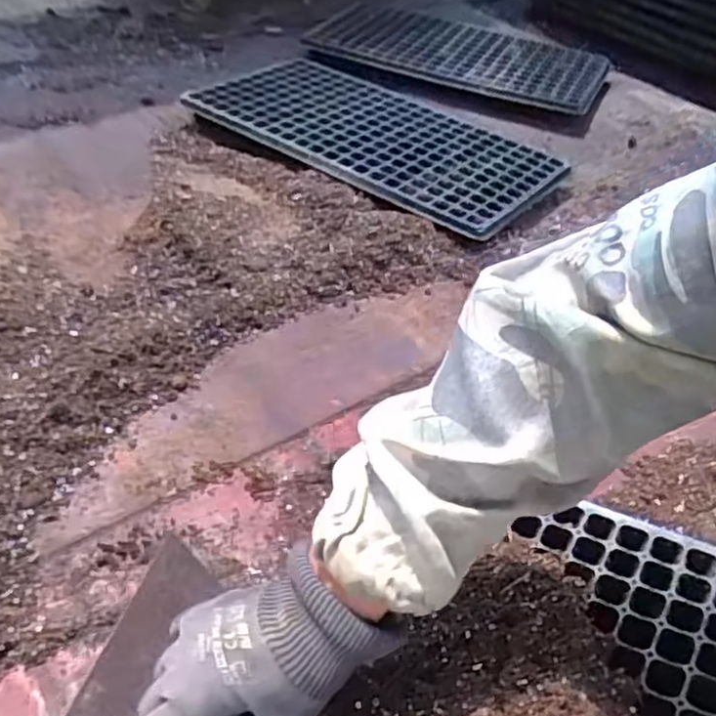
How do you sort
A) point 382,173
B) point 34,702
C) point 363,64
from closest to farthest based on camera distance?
point 34,702 → point 382,173 → point 363,64

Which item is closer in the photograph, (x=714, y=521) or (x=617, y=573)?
(x=617, y=573)

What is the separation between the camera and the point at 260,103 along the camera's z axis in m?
1.140

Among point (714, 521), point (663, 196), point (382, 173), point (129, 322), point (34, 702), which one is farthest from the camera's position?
point (382, 173)

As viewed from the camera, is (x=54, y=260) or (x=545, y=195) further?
(x=545, y=195)

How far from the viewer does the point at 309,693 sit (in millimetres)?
328

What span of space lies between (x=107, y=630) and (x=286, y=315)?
388 millimetres

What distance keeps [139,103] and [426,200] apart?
1.846 feet

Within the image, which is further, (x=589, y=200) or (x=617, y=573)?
(x=589, y=200)

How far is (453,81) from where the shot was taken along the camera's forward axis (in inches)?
50.60

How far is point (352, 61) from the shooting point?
134.3 centimetres

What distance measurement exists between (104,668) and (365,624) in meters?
0.152

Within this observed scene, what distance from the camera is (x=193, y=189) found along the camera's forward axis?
97.9 cm

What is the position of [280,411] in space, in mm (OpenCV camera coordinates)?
(-72, 56, 663)

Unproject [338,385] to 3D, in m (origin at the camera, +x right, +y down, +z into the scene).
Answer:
(-0.017, 0.031, 0.687)

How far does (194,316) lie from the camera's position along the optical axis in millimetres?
730

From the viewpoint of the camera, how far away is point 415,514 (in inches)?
12.52

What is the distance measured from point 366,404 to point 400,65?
888 mm

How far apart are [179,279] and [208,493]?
0.314 meters

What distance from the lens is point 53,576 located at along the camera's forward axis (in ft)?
1.691

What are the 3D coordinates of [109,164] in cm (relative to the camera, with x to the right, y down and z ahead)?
(-34.3, -26.3, 102.7)

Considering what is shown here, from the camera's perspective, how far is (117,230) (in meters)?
0.887

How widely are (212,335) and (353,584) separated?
0.449 meters
